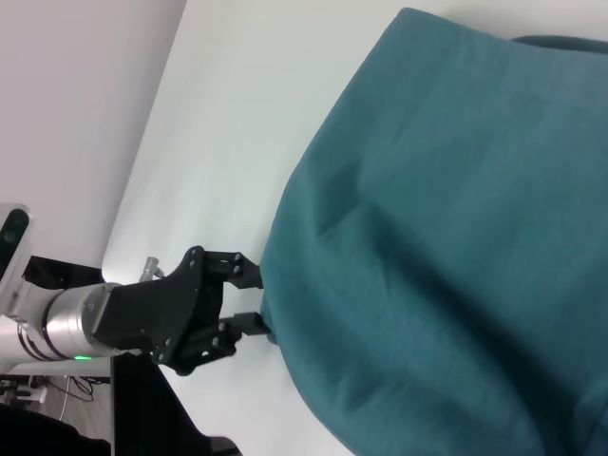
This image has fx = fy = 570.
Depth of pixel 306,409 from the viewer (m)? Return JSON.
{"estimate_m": 0.372}
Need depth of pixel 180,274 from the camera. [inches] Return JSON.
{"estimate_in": 15.8}
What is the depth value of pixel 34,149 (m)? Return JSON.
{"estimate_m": 0.767}
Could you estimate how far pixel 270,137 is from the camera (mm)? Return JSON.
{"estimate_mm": 512}
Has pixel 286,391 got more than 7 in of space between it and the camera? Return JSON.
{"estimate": true}
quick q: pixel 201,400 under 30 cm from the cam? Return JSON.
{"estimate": false}
